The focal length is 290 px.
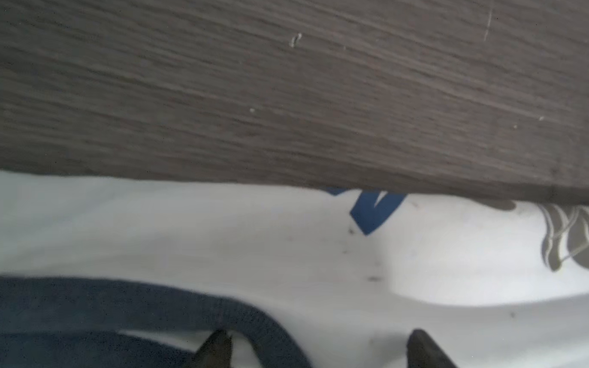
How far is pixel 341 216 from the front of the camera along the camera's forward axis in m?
0.10

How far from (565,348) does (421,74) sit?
0.387 feet

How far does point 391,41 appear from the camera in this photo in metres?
0.11

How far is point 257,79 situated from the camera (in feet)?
0.33

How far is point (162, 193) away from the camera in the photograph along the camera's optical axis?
9.5 centimetres

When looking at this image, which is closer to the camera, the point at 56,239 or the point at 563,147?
the point at 56,239

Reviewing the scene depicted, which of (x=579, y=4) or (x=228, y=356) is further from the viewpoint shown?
(x=579, y=4)

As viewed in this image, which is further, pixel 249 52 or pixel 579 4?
pixel 579 4

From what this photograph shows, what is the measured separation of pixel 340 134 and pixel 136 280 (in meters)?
0.08

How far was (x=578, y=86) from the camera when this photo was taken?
12.2cm

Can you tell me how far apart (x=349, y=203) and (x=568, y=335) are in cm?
10.4

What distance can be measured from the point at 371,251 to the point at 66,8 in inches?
4.72

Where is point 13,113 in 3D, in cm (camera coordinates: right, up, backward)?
(-8.1, 1.9, -8.9)

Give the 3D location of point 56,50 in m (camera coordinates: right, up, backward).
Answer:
(-0.070, 0.037, -0.090)

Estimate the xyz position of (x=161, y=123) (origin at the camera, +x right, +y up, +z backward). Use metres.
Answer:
(-0.042, 0.018, -0.095)

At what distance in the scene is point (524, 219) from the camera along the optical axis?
0.361 ft

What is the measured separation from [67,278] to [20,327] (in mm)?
16

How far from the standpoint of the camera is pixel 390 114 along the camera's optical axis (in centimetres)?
10.8

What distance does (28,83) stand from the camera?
8.9cm

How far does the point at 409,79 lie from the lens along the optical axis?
10.9cm
